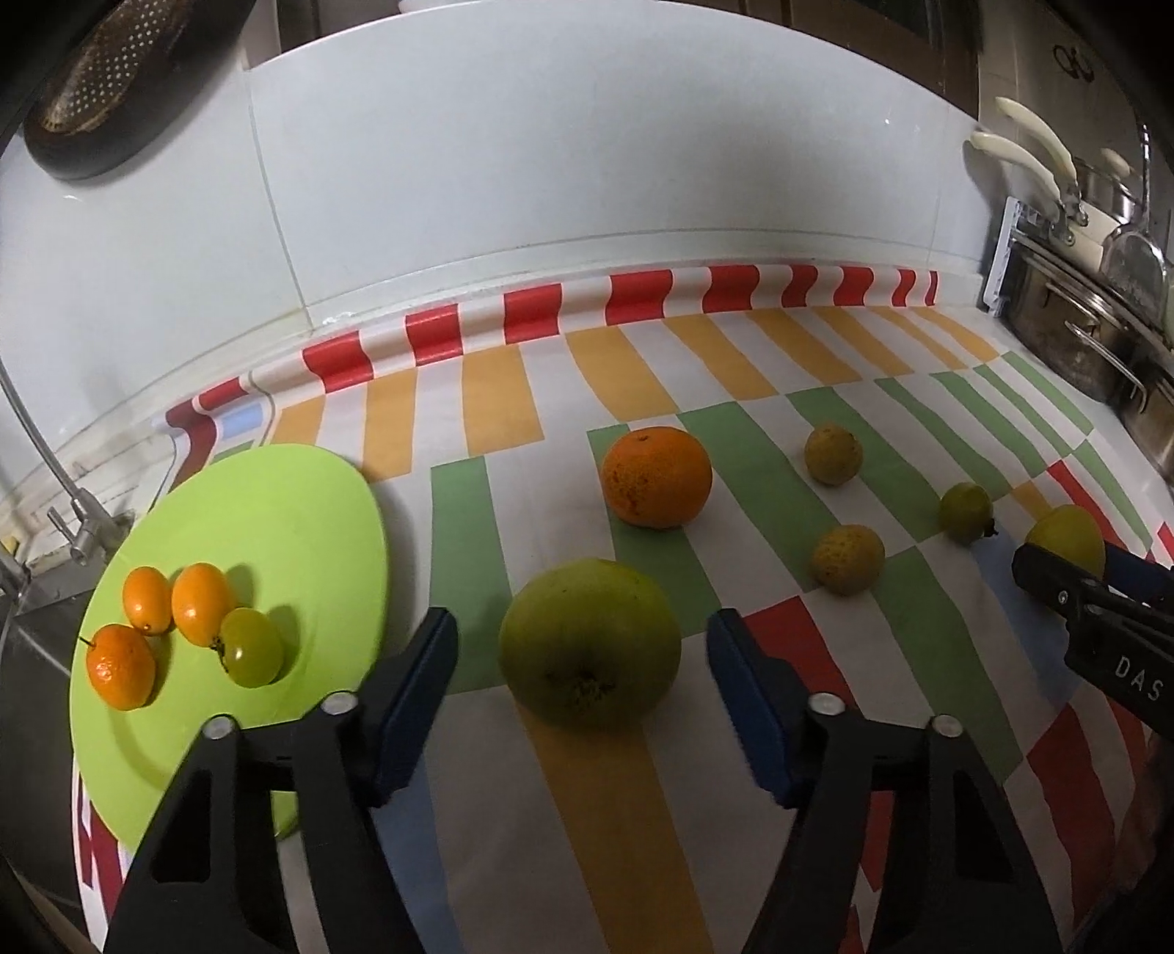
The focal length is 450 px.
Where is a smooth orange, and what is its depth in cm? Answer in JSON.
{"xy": [654, 475], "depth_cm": 15.7}
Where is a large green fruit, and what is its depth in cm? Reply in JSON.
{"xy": [588, 647], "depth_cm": 10.3}
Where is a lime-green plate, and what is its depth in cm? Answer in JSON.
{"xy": [287, 518], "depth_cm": 18.1}
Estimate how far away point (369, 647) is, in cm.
12.7
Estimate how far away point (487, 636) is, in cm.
14.9
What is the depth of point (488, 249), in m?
0.261
